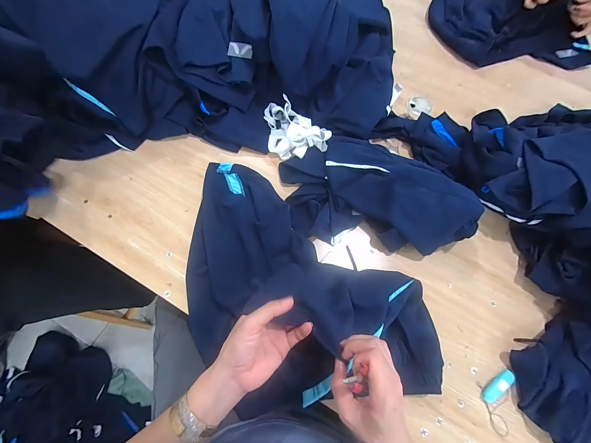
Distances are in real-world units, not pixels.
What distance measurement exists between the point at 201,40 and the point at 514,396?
0.88 m

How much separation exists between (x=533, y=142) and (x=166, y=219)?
2.372 ft

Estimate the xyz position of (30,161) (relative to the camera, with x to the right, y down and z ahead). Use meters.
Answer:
(-0.446, -0.101, 0.420)

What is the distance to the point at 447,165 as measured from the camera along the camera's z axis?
543 mm

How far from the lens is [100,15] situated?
46.1cm

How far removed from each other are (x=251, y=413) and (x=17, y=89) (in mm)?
662

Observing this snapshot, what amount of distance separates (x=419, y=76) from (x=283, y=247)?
60.1cm

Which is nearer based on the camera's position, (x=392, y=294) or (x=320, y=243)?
(x=392, y=294)

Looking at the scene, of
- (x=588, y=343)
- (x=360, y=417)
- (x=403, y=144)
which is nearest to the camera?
(x=360, y=417)

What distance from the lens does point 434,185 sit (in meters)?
0.46

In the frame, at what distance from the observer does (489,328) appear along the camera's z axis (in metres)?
0.46

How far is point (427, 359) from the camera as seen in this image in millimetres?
409

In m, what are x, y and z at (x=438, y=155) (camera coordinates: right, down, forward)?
(0.315, -0.145, 0.549)

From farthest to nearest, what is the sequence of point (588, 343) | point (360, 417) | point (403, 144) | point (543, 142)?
point (403, 144), point (543, 142), point (588, 343), point (360, 417)

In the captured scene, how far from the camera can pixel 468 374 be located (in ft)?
1.44

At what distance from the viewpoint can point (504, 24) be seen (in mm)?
682

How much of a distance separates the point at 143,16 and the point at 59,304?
24.44 inches

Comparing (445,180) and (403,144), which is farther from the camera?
(403,144)

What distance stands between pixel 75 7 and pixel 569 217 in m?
0.94

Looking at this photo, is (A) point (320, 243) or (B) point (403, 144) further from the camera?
(B) point (403, 144)

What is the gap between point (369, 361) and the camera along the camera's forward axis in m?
0.26

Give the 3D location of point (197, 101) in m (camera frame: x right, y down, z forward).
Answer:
(-0.208, -0.255, 0.529)

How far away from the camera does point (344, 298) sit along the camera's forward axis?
40.7 centimetres
